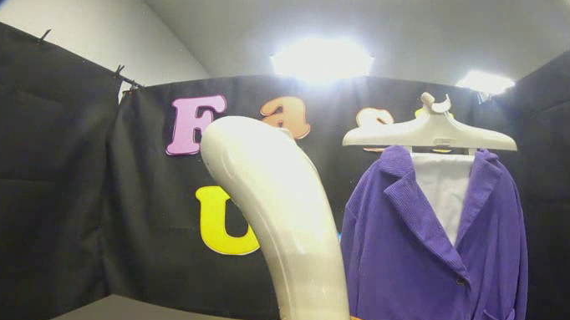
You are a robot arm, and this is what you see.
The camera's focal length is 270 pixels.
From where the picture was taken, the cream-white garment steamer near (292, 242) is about 10.7cm away.
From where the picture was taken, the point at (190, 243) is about 76.5cm away.
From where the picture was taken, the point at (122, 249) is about 78.1cm away.
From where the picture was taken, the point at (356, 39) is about 225.8cm away.
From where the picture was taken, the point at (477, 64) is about 215.9cm away.
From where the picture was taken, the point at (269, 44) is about 250.9cm away.
